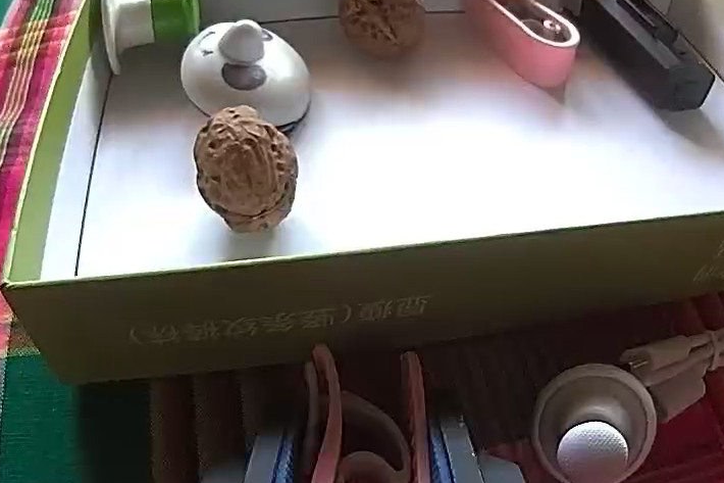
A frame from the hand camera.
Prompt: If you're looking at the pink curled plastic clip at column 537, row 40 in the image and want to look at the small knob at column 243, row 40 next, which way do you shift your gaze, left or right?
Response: left

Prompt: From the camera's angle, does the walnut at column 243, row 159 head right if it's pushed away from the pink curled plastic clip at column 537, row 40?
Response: no

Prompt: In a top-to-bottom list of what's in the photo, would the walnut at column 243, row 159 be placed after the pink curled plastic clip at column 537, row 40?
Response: yes

